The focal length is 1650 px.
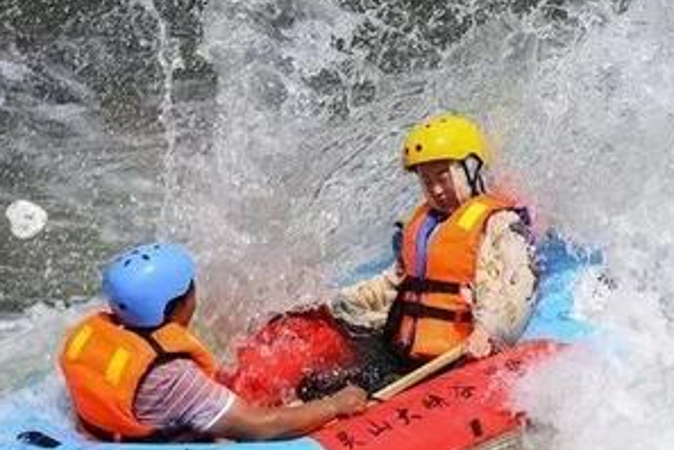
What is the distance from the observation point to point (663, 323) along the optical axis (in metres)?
6.74

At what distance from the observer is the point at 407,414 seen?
6221mm

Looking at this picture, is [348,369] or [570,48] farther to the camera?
[570,48]

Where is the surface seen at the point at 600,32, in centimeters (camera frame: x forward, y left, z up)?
(874, -139, 102)

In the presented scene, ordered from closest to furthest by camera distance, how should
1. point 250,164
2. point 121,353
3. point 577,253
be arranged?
point 121,353, point 577,253, point 250,164

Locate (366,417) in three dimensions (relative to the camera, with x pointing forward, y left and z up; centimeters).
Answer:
(624, -11, -73)

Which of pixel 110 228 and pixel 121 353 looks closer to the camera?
pixel 121 353

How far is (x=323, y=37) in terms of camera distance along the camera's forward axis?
473 inches

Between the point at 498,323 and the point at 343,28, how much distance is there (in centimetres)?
569

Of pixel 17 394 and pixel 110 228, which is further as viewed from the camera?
pixel 110 228

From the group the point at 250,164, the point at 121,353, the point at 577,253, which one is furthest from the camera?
the point at 250,164

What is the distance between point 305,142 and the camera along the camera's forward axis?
9.13 meters

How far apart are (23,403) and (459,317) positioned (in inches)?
69.9

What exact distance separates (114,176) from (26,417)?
4.04 metres

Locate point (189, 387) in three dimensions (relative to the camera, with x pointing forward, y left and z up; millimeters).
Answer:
(6009, 534, -588)

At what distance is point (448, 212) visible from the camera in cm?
684

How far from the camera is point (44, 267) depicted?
9.18 metres

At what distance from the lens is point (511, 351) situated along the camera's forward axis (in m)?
6.51

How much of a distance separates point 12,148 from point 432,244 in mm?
4696

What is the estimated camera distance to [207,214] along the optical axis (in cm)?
824

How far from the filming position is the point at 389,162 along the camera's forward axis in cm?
900

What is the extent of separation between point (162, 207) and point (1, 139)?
5.68 feet

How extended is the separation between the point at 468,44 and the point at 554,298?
3.70 meters
